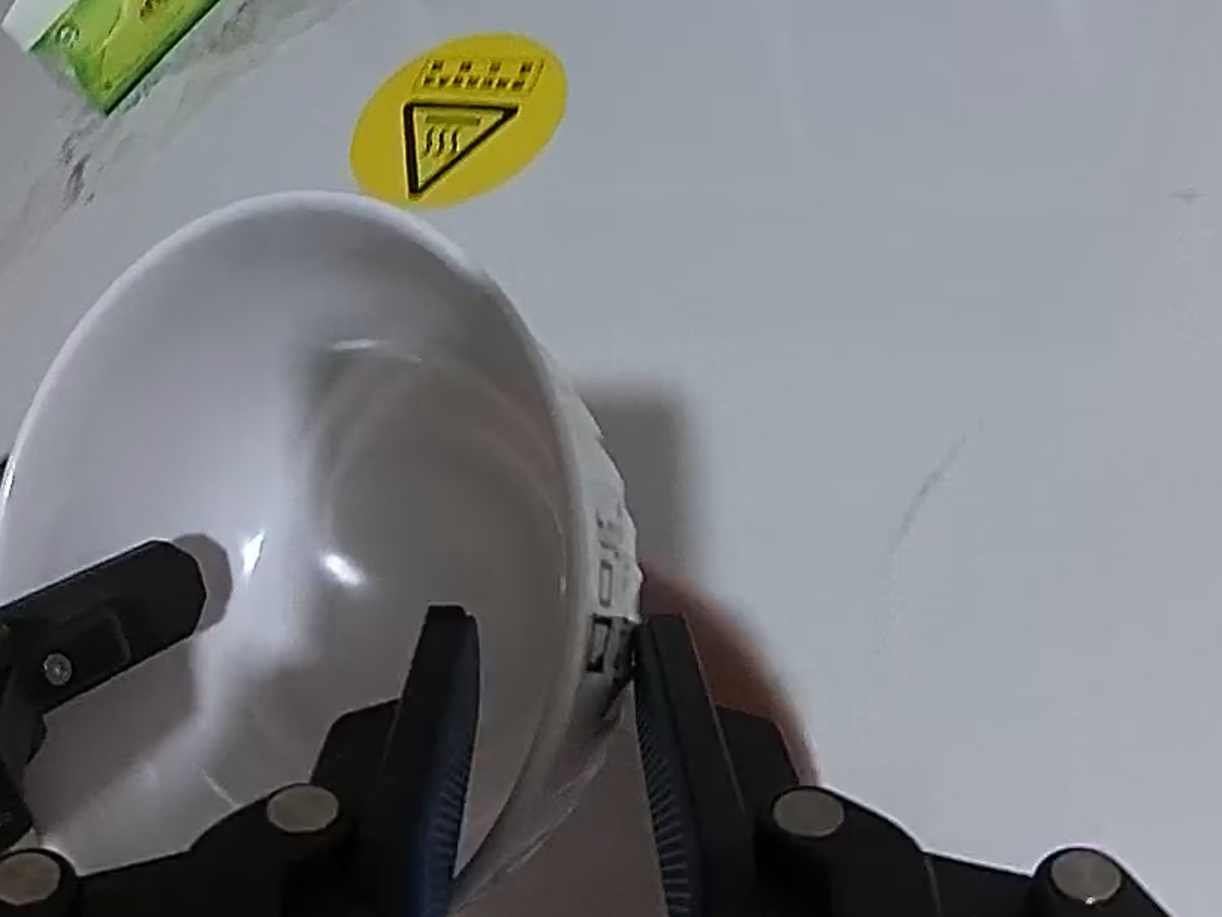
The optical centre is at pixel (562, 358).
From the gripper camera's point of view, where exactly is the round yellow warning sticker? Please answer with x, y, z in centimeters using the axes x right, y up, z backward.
(-3.7, 11.6, -37.5)
